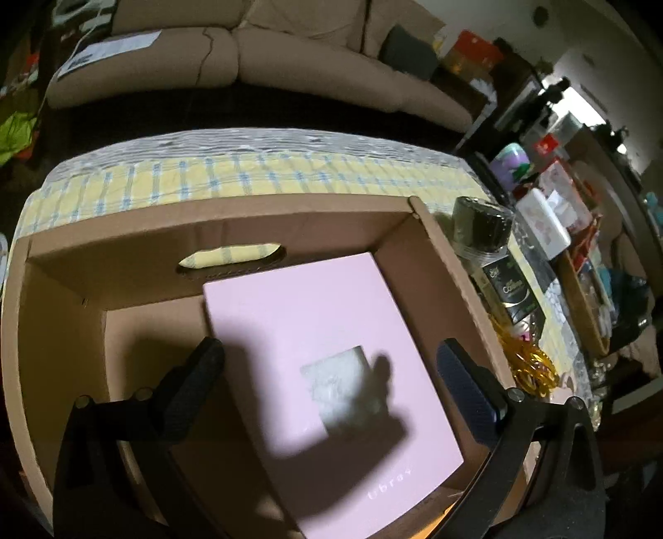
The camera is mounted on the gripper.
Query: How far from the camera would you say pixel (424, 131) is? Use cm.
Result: 104.2 centimeters
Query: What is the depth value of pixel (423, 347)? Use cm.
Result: 15.4 centimeters
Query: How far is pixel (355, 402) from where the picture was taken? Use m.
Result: 0.125 meters
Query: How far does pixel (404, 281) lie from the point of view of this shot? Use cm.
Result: 16.3 centimeters
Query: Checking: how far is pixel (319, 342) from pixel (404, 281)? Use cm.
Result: 6.9 centimeters
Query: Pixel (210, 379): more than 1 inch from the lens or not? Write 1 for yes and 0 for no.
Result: 1
